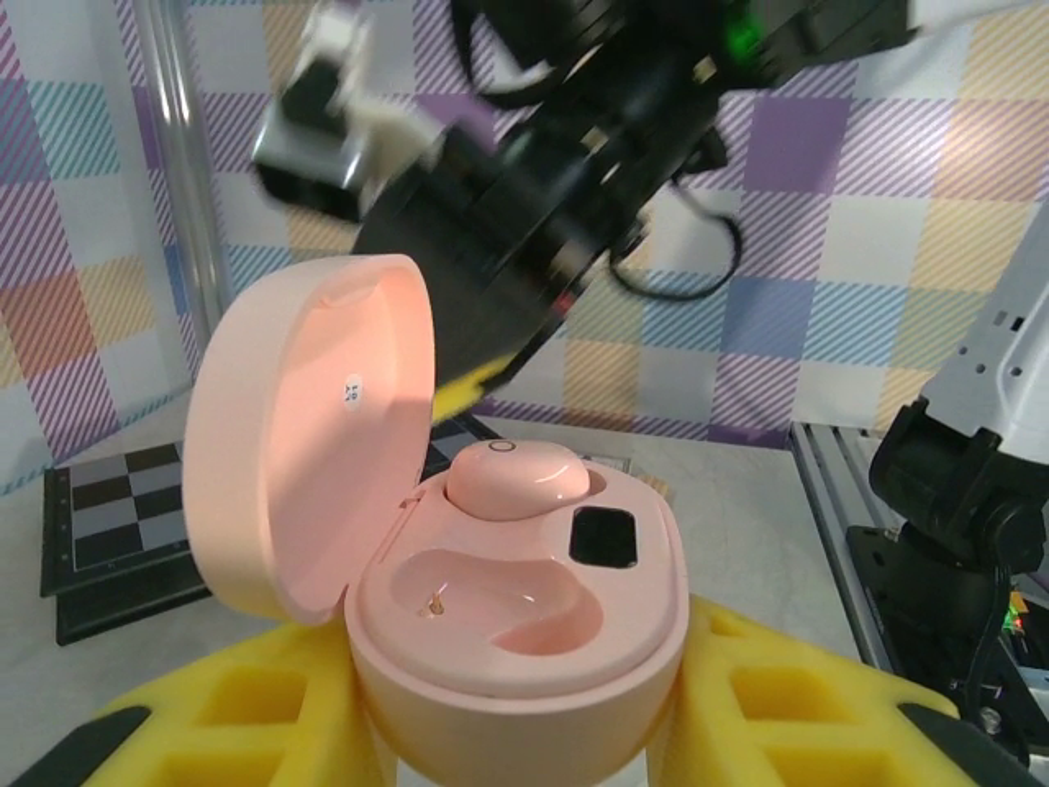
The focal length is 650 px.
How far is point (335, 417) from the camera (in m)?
0.083
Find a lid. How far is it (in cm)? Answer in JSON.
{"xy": [307, 427], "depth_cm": 7.6}
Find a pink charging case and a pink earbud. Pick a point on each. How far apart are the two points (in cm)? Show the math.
Pink charging case: pixel (508, 589), depth: about 7.6 cm
Pink earbud: pixel (500, 479), depth: about 8.9 cm
Offset across the image: about 1.1 cm
Depth offset = 8.9 - 7.6 = 1.3 cm
Distance = sqrt(offset across the image^2 + depth offset^2) = sqrt(1.1^2 + 1.3^2) = 1.7 cm
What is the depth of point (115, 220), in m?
0.707
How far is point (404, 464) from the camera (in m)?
0.100
